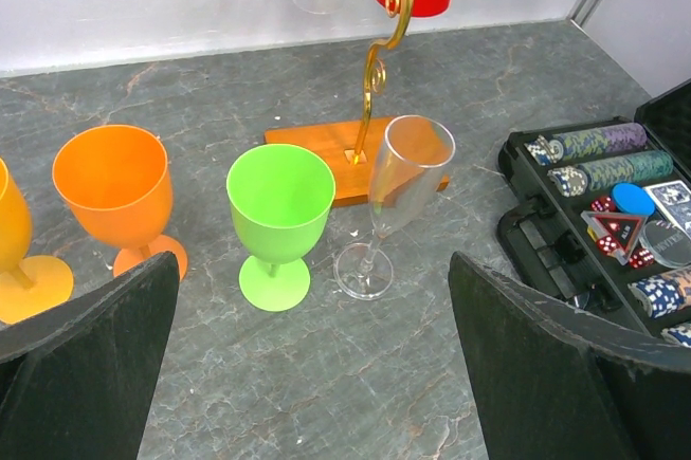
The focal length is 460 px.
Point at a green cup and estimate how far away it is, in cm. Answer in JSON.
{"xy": [279, 185], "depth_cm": 40.4}
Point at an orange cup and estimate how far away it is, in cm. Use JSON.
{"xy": [111, 163], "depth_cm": 38.6}
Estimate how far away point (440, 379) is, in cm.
44.9
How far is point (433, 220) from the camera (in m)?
0.560
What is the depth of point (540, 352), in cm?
8.9
